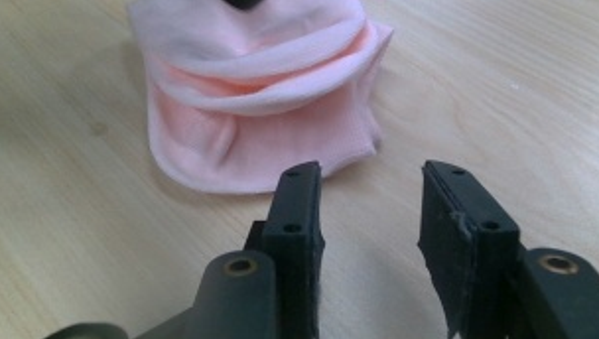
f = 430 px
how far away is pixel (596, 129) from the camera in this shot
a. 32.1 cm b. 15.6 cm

b. 15.6 cm

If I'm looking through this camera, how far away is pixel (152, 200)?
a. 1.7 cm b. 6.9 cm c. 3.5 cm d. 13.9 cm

d. 13.9 cm

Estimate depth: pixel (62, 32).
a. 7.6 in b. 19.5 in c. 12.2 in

a. 7.6 in

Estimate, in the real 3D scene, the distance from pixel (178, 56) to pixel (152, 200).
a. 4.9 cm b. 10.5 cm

a. 4.9 cm

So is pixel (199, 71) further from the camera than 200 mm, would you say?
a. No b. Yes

a. No

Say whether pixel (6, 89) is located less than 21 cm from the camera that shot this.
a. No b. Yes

b. Yes

